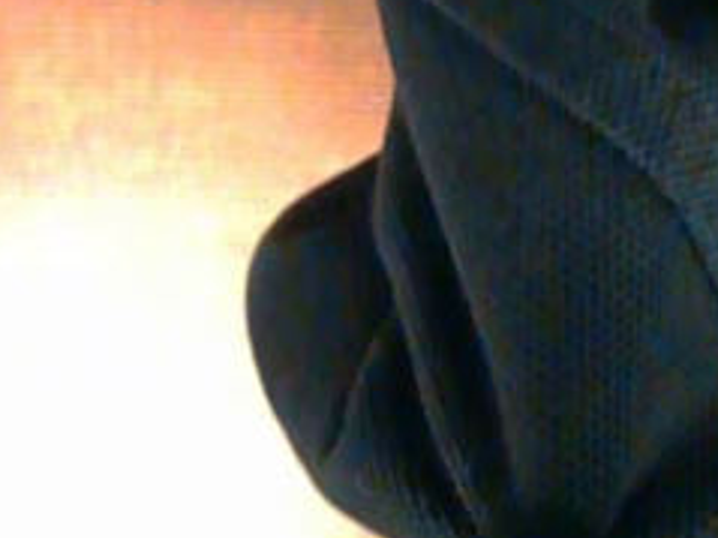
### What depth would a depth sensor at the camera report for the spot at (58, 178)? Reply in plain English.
9.9 in or so.

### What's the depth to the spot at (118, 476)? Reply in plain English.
It's about 10.8 in away.

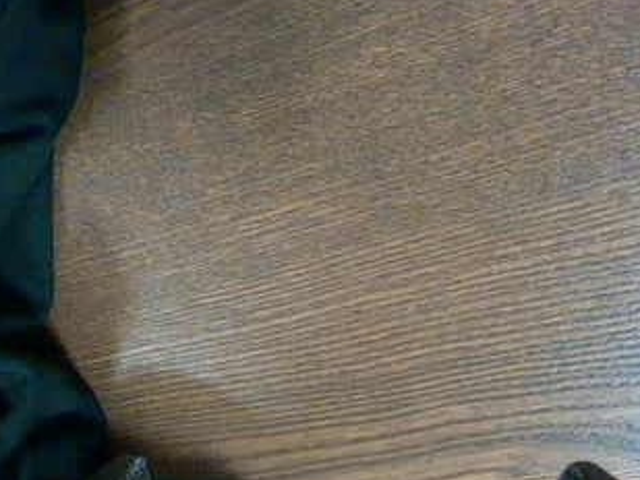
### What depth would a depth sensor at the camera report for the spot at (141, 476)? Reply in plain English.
3.7 in or so.

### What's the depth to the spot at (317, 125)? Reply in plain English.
It's about 8.5 in away.

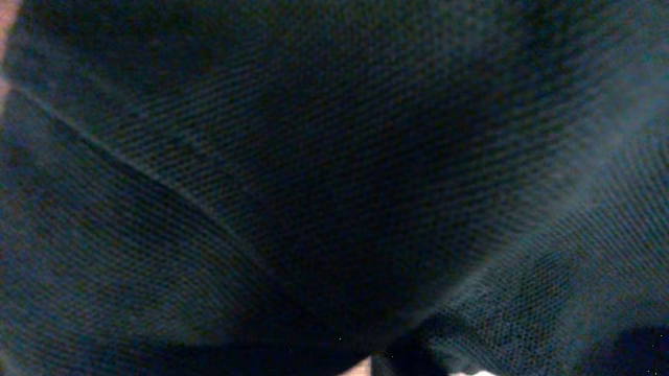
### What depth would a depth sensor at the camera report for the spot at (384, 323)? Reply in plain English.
2.9 in or so.

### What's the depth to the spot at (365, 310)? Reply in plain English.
It's about 3.0 in away.

